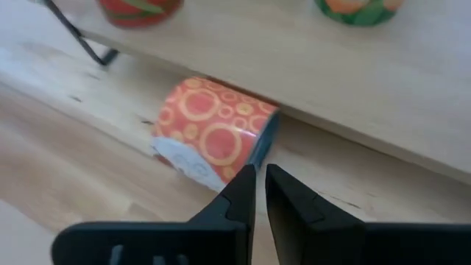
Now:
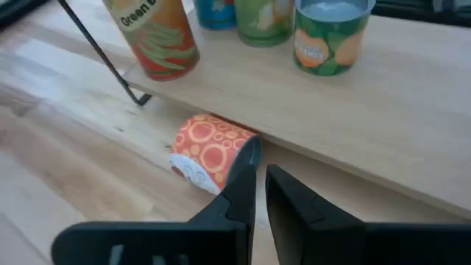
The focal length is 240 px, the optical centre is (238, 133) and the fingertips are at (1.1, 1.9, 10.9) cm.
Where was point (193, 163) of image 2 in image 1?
[189, 151]
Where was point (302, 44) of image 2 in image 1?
out of view
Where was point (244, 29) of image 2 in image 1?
out of view
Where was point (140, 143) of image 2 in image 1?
[106, 117]
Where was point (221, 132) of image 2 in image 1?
[229, 106]
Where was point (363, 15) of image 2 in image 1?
out of view
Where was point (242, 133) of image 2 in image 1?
[259, 107]
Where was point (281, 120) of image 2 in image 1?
[309, 87]
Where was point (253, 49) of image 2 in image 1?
out of view
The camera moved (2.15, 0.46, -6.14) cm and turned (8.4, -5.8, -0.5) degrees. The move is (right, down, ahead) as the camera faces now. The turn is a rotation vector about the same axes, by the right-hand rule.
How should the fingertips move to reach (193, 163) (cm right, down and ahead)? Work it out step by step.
Same point in image 1: (189, 151)
Lens distortion: small
With the camera's turn undone = (189, 151) rotated by (-8.4, 5.8, 0.5) degrees = (213, 186)
Parallax in y = 186 - 163 = 23 px
Pixels from centre = 186 - 133 = 53 px
Depth = (focal length * move down - pixels from centre * move ahead) / parallax = (240 * 0.46 - 53 * (-6.14)) / 23 = (110.4 - (-325.42)) / 23 = 435.82 / 23 = 18.9 cm
Right of the camera = (x - centre x) * depth / focal length = (193 - 238) * 18.9 / 240 = -3.5 cm
Down from the camera = (y - centre y) * depth / focal length = (163 - 133) * 18.9 / 240 = 2.4 cm
From the fingertips = (right, down, depth) - fingertips = (-3.5, 2.4, 18.9) - (1.1, 1.9, 10.9) = (-4.6, 0.5, 8.0) cm
Is that point where the fingertips would close? no
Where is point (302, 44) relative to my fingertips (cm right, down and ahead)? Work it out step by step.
Same point in image 1: out of view, so can't triangulate
Depth by eye: about 21.6 cm
Right of the camera = (x - centre x) * depth / focal length = (302 - 238) * 21.6 / 240 = 5.8 cm
Down from the camera = (y - centre y) * depth / focal length = (44 - 133) * 21.6 / 240 = -8.0 cm
From the fingertips = (right, down, depth) - fingertips = (5.8, -8.0, 21.6) - (1.1, 1.9, 10.9) = (4.7, -9.9, 10.7) cm
Is that point where the fingertips would close? no
